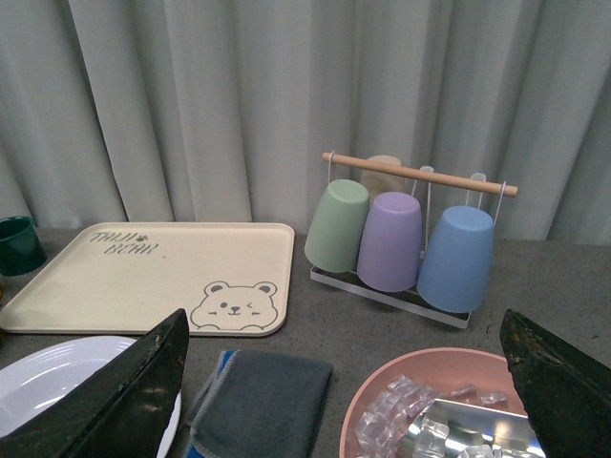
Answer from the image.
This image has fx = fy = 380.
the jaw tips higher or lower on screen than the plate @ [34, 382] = higher
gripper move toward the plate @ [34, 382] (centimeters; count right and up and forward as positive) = [-29.4, -26.4, 18.8]
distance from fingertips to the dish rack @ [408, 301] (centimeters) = 42.4
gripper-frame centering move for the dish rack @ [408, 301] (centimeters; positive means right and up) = [12.5, -25.7]
